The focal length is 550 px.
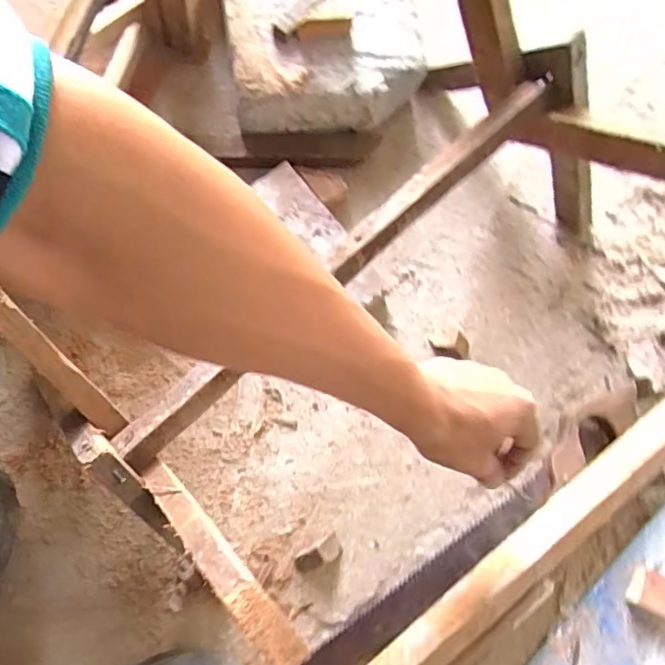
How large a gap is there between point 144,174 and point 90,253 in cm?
3.3

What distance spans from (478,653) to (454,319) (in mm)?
308

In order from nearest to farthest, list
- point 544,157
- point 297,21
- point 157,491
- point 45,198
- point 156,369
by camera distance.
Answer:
point 45,198, point 157,491, point 156,369, point 297,21, point 544,157

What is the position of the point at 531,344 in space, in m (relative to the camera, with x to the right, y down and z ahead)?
(0.196, 0.015, 0.585)

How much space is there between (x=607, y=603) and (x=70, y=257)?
53.8 cm

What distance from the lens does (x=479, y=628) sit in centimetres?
45.7

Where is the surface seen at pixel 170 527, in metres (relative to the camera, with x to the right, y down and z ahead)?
(-0.110, 0.132, 0.351)

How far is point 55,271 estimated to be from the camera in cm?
17.7

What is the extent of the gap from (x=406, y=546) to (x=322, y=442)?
12.2cm

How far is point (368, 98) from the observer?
58.3 centimetres

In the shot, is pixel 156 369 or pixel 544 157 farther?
pixel 544 157

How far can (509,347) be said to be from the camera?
0.581 meters

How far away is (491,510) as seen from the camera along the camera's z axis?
20.64 inches

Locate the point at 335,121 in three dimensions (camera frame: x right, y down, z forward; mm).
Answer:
(-1, -217, 603)

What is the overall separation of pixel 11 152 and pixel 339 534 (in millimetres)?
440

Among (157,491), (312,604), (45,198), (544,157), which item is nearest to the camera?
(45,198)

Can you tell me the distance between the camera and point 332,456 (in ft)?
1.718

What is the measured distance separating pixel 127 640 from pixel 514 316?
0.483 metres

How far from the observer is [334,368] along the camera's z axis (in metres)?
0.269

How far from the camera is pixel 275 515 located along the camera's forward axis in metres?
0.497

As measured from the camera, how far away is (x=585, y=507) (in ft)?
1.620

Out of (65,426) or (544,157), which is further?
(544,157)

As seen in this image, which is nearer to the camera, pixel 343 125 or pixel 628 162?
pixel 628 162
